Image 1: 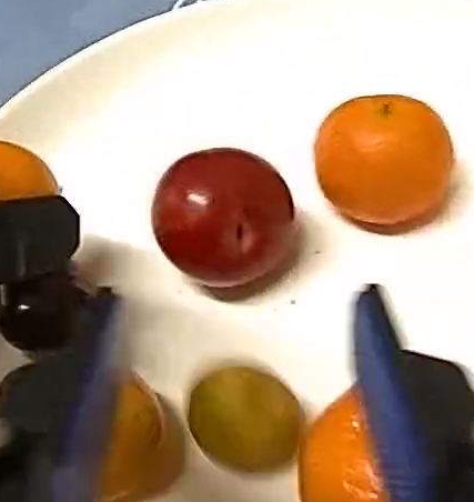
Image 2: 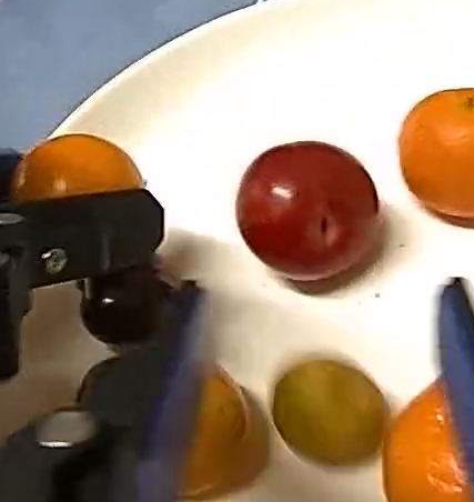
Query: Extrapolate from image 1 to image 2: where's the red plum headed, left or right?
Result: right
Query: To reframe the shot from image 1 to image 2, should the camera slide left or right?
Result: left
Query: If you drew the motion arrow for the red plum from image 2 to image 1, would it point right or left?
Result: left
